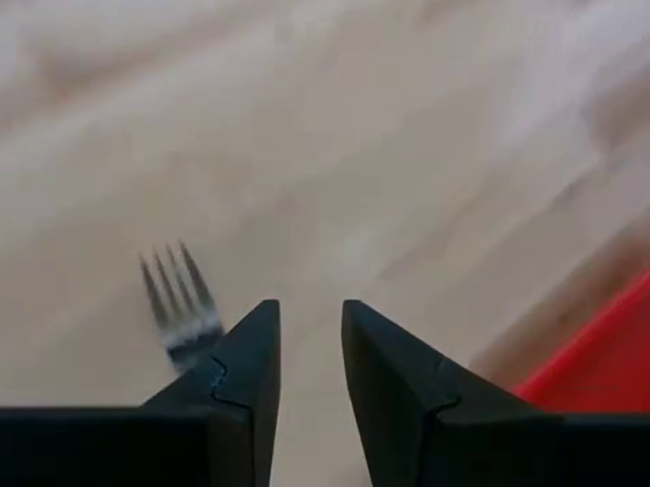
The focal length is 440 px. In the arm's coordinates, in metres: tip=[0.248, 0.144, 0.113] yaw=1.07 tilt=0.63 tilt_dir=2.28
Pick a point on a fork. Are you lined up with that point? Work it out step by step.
Fork: pixel (187, 317)
Going straight down, the gripper lands at: (235, 339)
Offset right in the image ≈ -0.026 m
Offset up in the image ≈ 0.012 m
Image right, in the arm's axes = (cos(yaw), sin(yaw)) = (cos(1.07), sin(1.07)) = (0.480, 0.877)
Image up, in the arm's axes = (-sin(yaw), cos(yaw)) = (-0.877, 0.480)
Move = offset right · image right + offset up · image up = -0.026 · (0.480, 0.877) + 0.012 · (-0.877, 0.480) = (-0.023, -0.017) m
Goal = tip + move = (0.248, 0.144) + (-0.023, -0.017) = (0.225, 0.127) m
Distance to move = √((-0.023)² + (-0.017)²) = 0.029 m
Lined up (within 0.02 m)? 0.029 ≥ 0.02, so no
